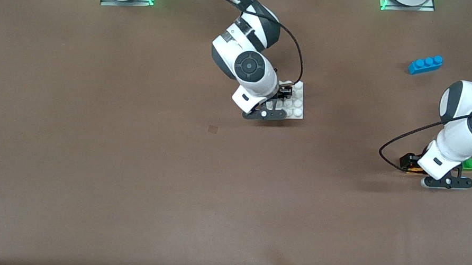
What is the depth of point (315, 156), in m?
1.084
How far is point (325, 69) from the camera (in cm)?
118.4
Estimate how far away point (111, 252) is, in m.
0.991
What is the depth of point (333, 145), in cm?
109.2
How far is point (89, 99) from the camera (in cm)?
114.3
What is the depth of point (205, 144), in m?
1.097
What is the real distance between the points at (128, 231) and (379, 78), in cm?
92.9
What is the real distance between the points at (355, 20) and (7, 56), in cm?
122.7
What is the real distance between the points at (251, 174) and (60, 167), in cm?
59.4
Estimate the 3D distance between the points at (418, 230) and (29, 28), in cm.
146.5
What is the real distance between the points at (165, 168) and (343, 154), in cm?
55.6
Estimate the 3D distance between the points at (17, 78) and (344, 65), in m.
1.115
